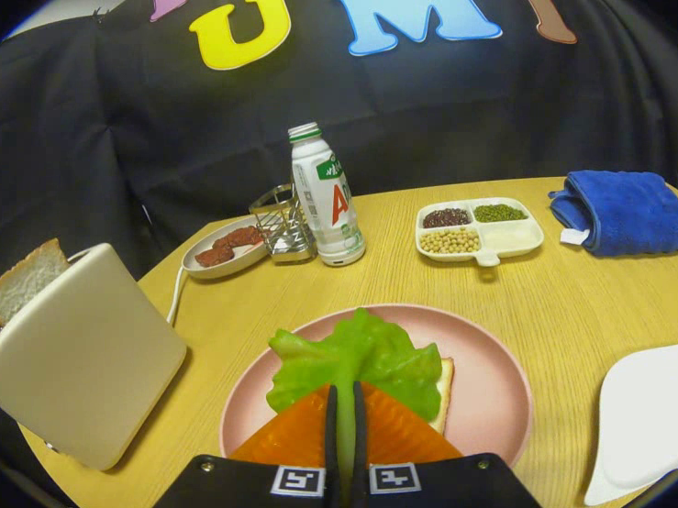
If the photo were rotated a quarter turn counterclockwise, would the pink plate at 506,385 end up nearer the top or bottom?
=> top
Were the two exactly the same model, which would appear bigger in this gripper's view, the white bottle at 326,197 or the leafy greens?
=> the leafy greens
